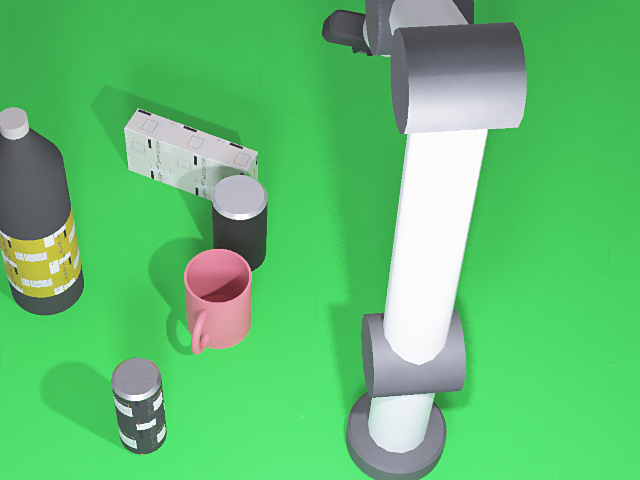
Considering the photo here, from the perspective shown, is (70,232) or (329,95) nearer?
(70,232)

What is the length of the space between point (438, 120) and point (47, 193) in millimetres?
545

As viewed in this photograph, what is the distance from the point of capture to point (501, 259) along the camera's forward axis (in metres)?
1.70

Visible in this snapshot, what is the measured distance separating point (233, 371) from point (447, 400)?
0.831 ft

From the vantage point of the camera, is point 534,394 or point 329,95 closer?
point 534,394

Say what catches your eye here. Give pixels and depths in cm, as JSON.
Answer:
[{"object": "can", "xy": [241, 218], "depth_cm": 156.6}, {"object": "mug", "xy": [218, 285], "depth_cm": 162.3}]

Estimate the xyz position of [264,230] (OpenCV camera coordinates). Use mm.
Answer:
(-67, -11, 1618)

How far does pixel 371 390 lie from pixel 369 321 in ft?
0.23

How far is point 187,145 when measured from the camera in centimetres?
166.9

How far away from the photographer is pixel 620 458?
1.54 m

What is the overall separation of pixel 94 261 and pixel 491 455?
539mm

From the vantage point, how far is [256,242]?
1616 mm

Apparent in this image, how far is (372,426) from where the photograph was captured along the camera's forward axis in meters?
1.48

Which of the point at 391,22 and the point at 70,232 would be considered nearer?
the point at 391,22

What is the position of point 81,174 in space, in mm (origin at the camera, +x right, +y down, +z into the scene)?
(-309, -85, 1742)

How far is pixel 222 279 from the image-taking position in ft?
5.29

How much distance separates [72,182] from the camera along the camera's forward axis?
5.689ft

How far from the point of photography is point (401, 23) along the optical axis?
1206 mm
